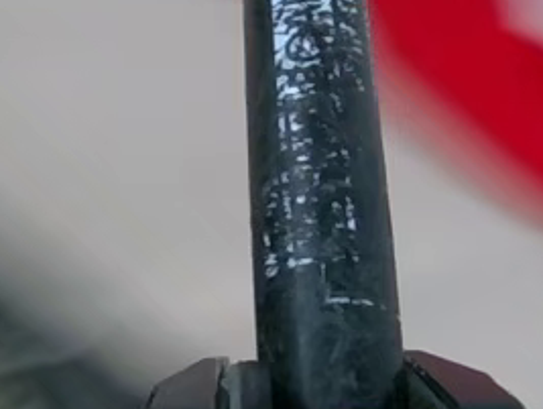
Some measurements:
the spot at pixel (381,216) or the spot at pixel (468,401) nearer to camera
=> The spot at pixel (468,401) is closest.
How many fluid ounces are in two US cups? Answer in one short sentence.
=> Two US cups hold 16 US fluid ounces.
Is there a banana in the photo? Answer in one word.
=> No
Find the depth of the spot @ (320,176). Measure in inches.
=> About 3.8 in from the camera.
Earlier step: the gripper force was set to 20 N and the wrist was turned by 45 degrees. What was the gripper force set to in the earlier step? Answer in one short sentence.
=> The gripper force was set to 20 N.
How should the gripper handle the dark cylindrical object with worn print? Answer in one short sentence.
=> Close the jaws evenly around its sides and hold it firmly so it doesn't slip or roll.
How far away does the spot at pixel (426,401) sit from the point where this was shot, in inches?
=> That's 3.1 in.
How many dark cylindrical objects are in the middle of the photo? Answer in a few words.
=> Just one
